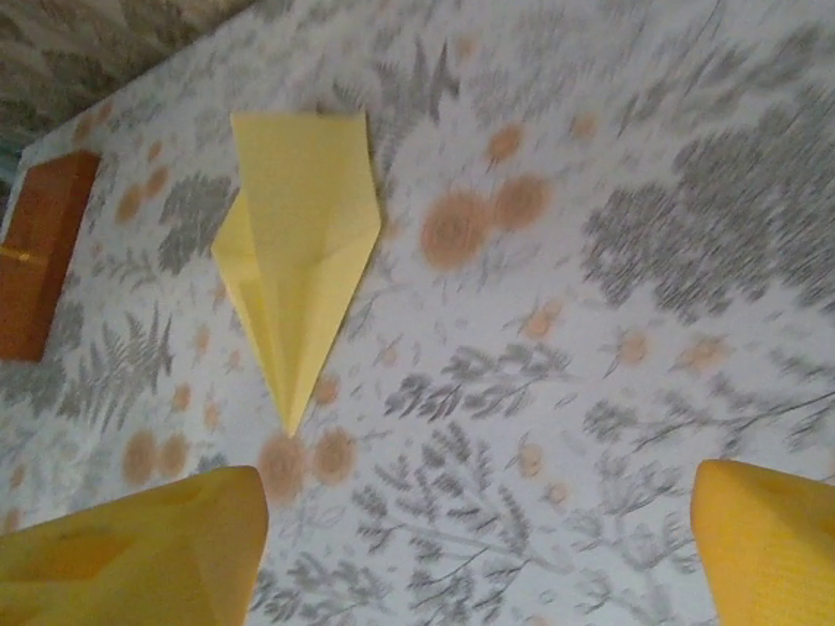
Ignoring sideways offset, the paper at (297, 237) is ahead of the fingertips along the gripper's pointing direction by 256 mm.
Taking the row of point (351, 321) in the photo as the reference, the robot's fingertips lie below it.
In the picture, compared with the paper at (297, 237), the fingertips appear lower.
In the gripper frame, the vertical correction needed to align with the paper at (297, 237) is 55 mm down.
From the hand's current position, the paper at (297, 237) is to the left.
